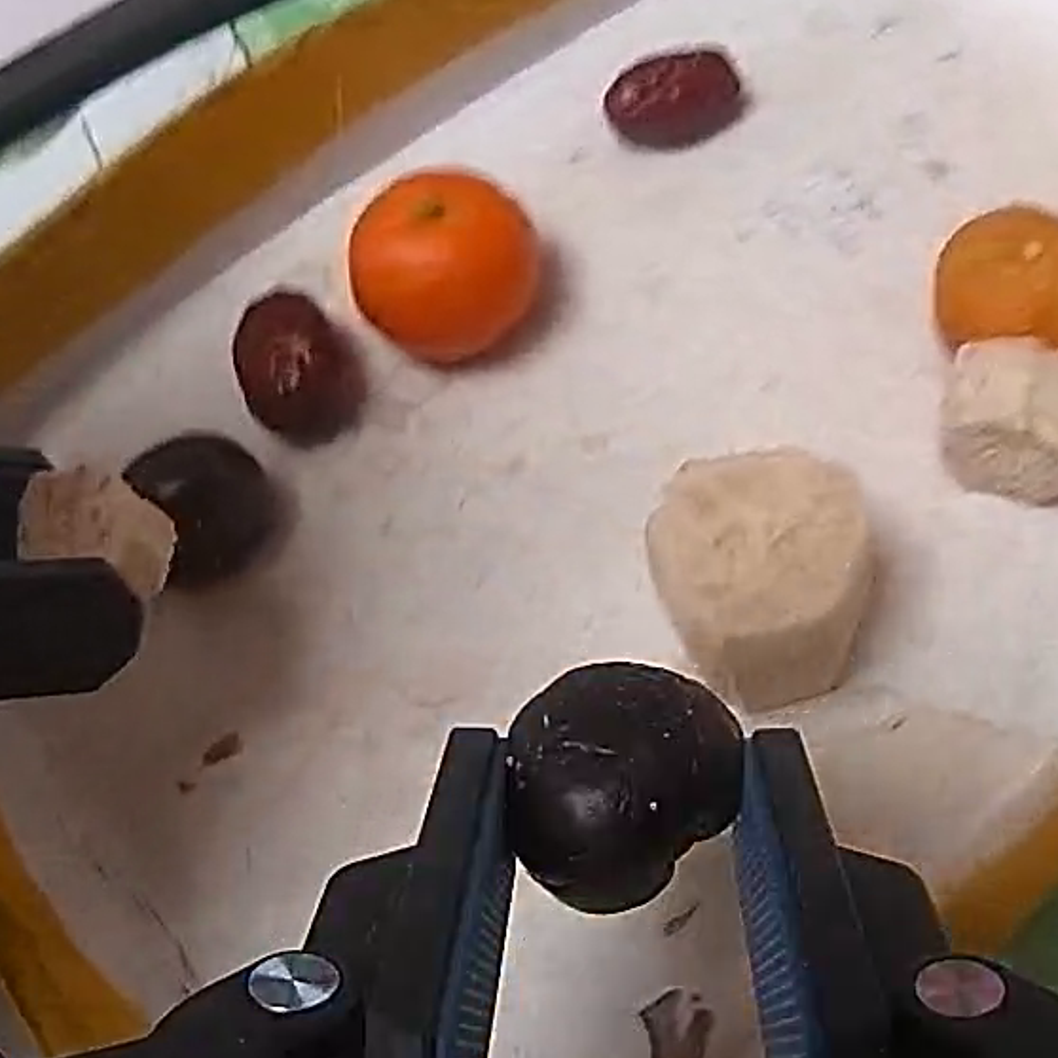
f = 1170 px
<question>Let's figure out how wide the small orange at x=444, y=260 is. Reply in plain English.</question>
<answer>The span of the small orange at x=444, y=260 from edge to edge is 36 millimeters.</answer>
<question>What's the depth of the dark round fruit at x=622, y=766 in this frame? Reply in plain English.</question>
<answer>The dark round fruit at x=622, y=766 sits 111 millimeters from the camera.</answer>
